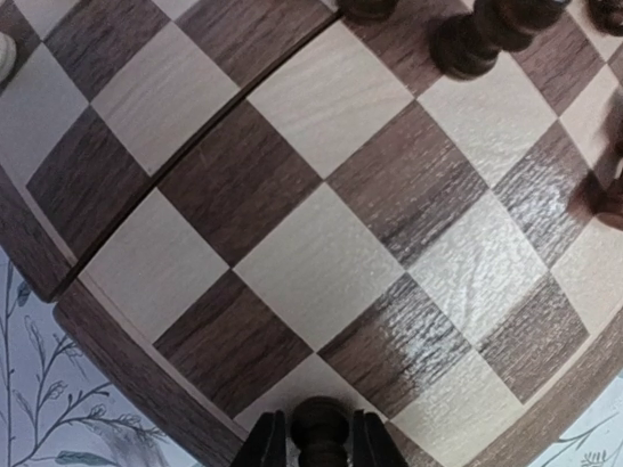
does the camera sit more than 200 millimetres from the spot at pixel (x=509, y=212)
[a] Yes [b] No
[b]
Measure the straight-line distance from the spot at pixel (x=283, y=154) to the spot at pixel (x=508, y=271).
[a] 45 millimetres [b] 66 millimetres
[b]
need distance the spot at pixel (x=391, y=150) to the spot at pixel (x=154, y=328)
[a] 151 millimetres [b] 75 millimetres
[b]
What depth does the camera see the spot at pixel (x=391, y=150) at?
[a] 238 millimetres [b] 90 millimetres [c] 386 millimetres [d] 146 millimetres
[b]
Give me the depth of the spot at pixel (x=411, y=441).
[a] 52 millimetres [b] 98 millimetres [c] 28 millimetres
[b]
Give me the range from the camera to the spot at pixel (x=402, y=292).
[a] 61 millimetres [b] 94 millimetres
[b]
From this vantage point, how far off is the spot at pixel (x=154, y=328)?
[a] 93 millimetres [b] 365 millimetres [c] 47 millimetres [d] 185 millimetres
[a]
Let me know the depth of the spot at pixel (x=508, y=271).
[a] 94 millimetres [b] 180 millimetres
[a]
